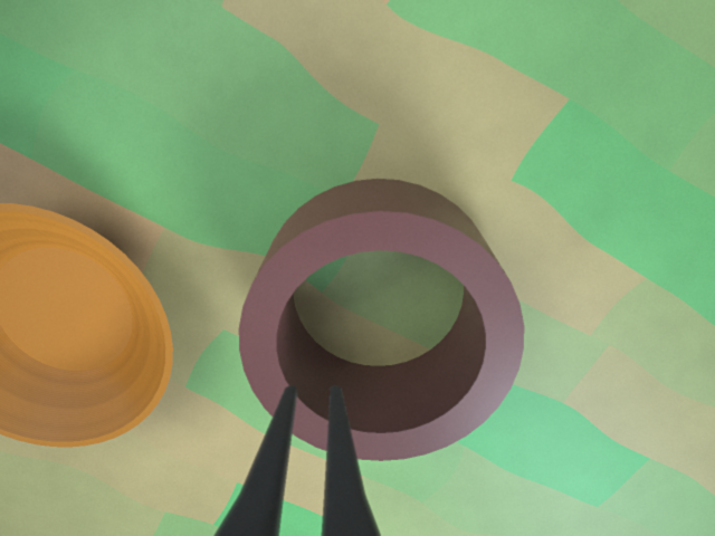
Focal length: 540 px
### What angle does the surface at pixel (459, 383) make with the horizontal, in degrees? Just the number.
90

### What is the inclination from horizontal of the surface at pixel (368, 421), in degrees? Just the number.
90

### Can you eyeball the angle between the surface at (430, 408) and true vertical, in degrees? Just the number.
0

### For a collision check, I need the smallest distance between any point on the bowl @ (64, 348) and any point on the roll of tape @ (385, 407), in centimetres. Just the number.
3

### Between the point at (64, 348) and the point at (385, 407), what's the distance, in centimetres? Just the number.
15

